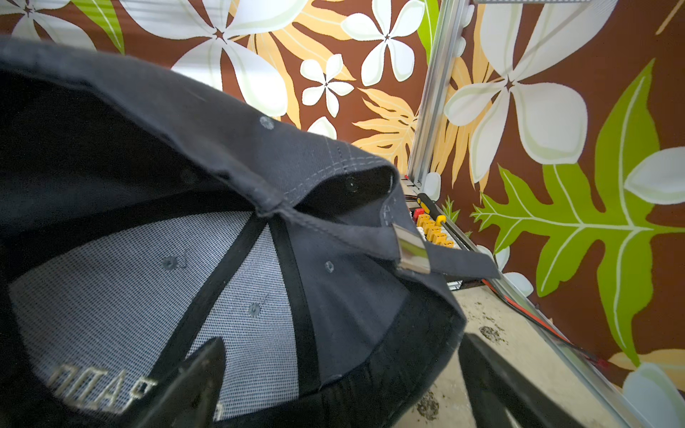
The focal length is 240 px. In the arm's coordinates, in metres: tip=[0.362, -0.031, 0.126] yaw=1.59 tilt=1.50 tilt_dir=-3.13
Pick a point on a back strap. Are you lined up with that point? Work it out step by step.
Back strap: pixel (355, 237)
Where the gripper would land if lowered straight down: (337, 416)
Error right in the image ≈ 0.002 m
Error up in the image ≈ 0.018 m
Image right, in the arm's axes = (cos(yaw), sin(yaw)) = (cos(1.59), sin(1.59)) = (-0.019, 1.000)
Image up, in the arm's axes = (-sin(yaw), cos(yaw)) = (-1.000, -0.019)
Move = error right * image right + error up * image up = 0.002 * (-0.019, 1.000) + 0.018 * (-1.000, -0.019) = (-0.018, 0.002) m
Goal = tip + move = (0.362, -0.031) + (-0.018, 0.002) = (0.344, -0.029) m
Distance to move = sqrt((-0.018)^2 + 0.002^2) = 0.018 m
Lined up (within 0.02 m)? 0.018 < 0.02, so yes
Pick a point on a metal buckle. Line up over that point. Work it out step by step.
Metal buckle: pixel (411, 252)
Where the gripper would land if lowered straight down: (337, 416)
Error right in the image ≈ 0.027 m
Error up in the image ≈ 0.025 m
Image right, in the arm's axes = (cos(yaw), sin(yaw)) = (cos(1.59), sin(1.59)) = (-0.019, 1.000)
Image up, in the arm's axes = (-sin(yaw), cos(yaw)) = (-1.000, -0.019)
Move = error right * image right + error up * image up = 0.027 * (-0.019, 1.000) + 0.025 * (-1.000, -0.019) = (-0.026, 0.027) m
Goal = tip + move = (0.362, -0.031) + (-0.026, 0.027) = (0.336, -0.004) m
Distance to move = sqrt((-0.026)^2 + 0.027^2) = 0.037 m
Lined up before moving (within 0.02 m)? 0.037 >= 0.02, so no
